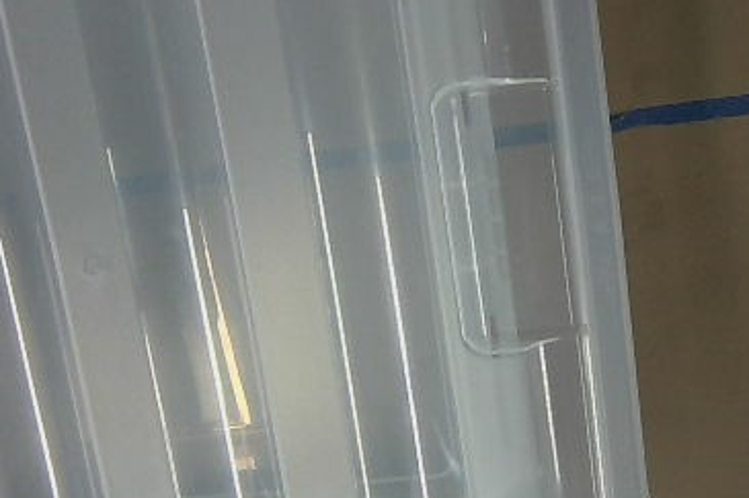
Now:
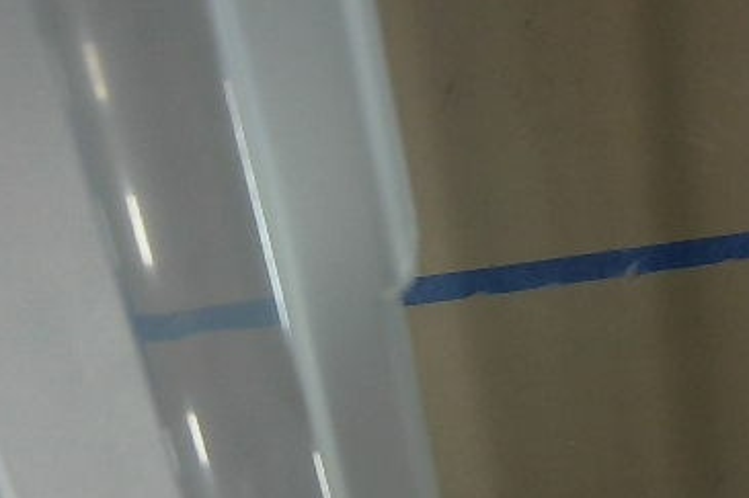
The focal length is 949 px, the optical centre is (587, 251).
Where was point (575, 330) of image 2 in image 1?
out of view
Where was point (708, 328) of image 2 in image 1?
out of view
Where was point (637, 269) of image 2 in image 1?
out of view
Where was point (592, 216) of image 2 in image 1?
out of view
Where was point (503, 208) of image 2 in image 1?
out of view
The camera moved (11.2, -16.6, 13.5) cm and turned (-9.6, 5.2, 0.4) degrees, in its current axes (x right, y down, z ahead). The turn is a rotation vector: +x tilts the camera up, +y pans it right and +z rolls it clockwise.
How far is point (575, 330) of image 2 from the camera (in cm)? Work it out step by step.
Same point in image 1: out of view, so can't triangulate
Depth ≈ 33.0 cm
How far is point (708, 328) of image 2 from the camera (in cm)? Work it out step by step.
Same point in image 1: out of view, so can't triangulate
Depth ≈ 33.5 cm
